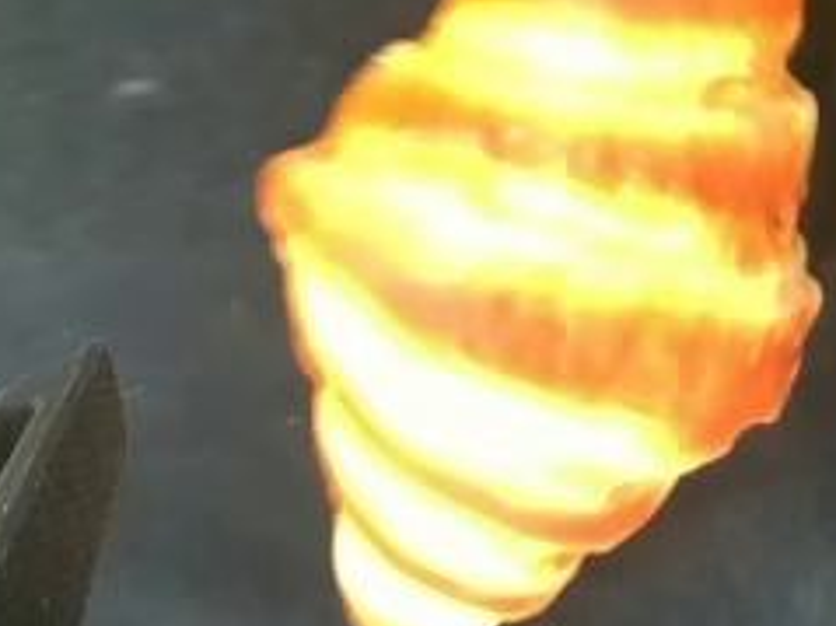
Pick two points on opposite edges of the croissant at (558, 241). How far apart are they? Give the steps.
Real size ≈ 7.4 cm
Opposite edges: (281, 264), (797, 222)
Size in pixels = √((797 - 281)² + (264 - 222)²) = 518 px
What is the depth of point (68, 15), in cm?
18.9
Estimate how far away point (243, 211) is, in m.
0.202
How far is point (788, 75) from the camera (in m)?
0.161
